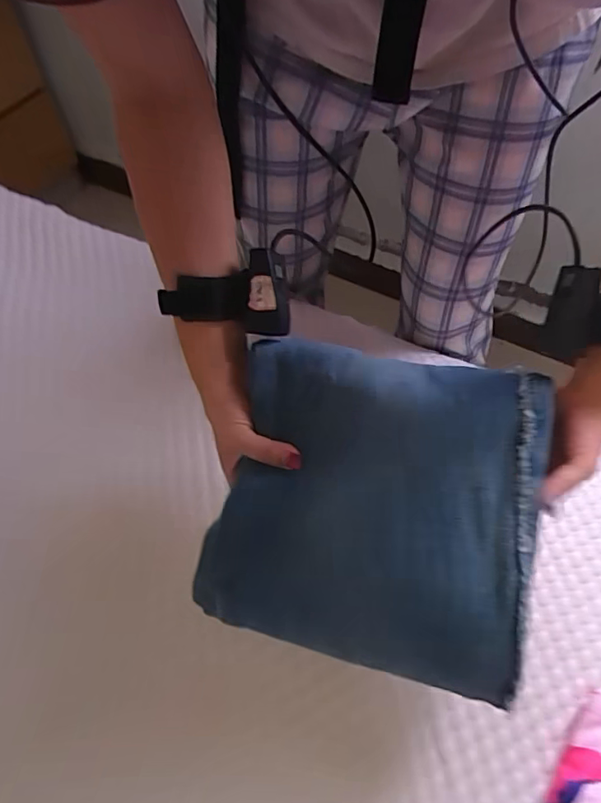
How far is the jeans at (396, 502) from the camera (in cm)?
39.3
